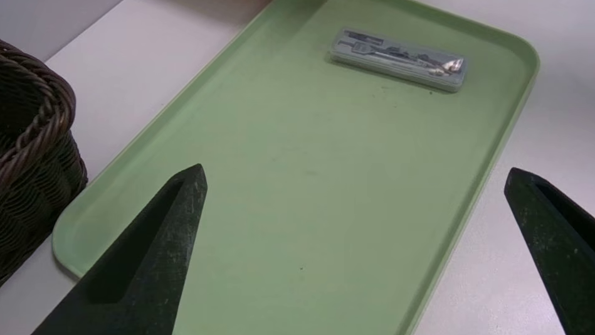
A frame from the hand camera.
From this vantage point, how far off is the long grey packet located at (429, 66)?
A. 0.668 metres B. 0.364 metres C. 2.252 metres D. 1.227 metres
B. 0.364 metres
